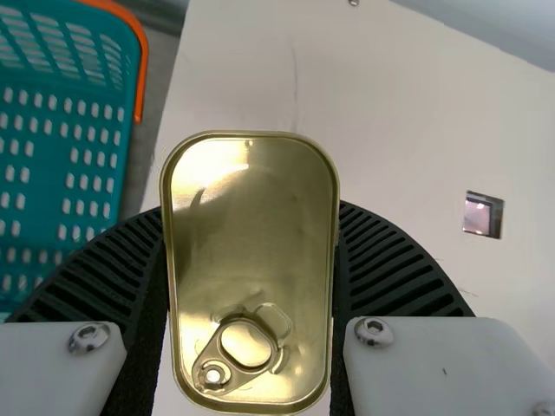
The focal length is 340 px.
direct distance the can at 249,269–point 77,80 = 501 mm
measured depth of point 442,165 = 403 mm
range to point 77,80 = 477 mm
